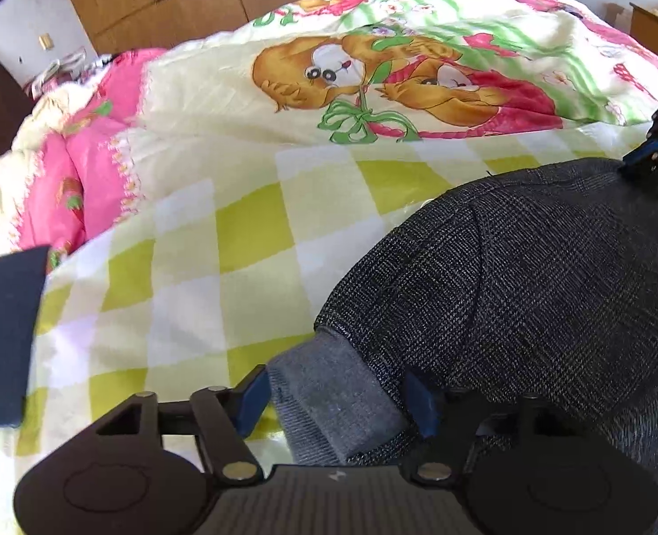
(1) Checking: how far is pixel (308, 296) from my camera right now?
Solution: Around 7.3 inches.
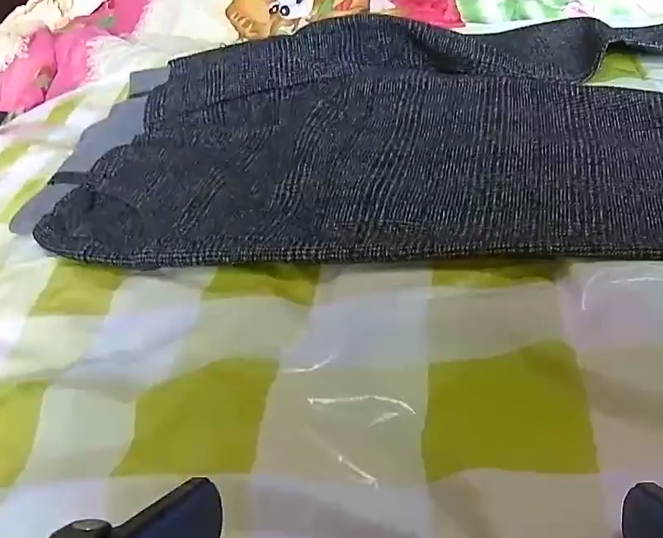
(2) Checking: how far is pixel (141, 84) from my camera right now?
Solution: Around 21.7 inches.
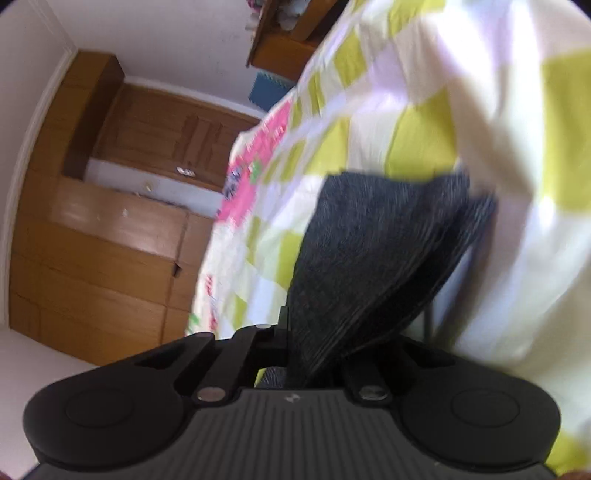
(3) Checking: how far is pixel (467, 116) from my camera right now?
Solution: Around 3.8 inches.
